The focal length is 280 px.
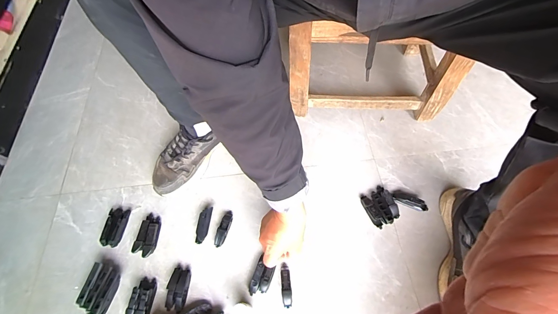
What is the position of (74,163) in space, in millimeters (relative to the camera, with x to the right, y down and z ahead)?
(-546, 17, 736)

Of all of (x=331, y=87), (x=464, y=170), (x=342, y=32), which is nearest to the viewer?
(x=342, y=32)

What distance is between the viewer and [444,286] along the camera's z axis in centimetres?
54.4

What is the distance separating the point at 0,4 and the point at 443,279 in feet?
4.51

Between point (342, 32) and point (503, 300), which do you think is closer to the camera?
point (503, 300)

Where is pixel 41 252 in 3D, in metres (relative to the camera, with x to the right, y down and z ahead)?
(-0.543, 0.218, 0.628)

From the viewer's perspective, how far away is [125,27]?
12.32 inches

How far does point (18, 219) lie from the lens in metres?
0.66

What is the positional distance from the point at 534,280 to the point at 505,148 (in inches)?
32.83

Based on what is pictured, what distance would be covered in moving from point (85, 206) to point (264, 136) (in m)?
0.57

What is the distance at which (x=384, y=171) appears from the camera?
69.2 centimetres

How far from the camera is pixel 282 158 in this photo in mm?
407

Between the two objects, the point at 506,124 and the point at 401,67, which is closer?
the point at 506,124

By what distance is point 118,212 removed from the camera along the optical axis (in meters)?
0.65

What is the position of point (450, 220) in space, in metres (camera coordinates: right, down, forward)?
(0.368, 0.135, 0.590)

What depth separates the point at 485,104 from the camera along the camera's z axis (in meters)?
0.78

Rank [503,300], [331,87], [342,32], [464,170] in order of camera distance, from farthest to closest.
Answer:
1. [331,87]
2. [464,170]
3. [342,32]
4. [503,300]

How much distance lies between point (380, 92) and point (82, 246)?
2.826ft

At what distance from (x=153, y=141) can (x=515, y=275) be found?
2.651 ft

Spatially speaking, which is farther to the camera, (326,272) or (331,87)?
(331,87)

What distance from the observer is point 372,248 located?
1.981 feet

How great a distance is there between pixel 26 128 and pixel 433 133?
3.788ft

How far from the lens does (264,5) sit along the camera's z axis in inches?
11.26
